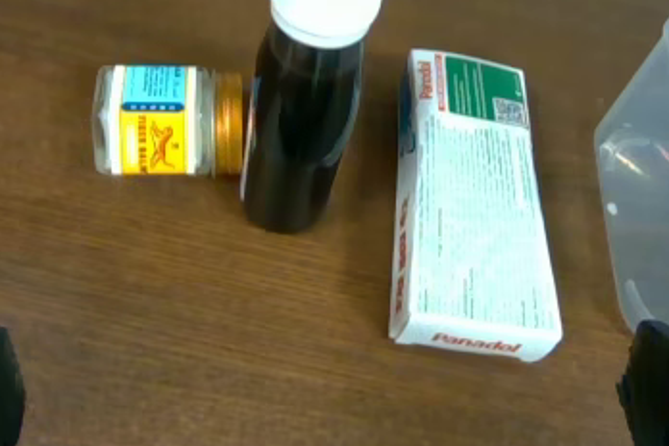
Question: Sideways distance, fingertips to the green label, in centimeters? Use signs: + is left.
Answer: -6.5

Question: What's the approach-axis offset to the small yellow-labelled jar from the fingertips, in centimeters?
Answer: 12.4

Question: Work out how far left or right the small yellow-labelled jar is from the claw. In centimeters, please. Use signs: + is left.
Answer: 5.4

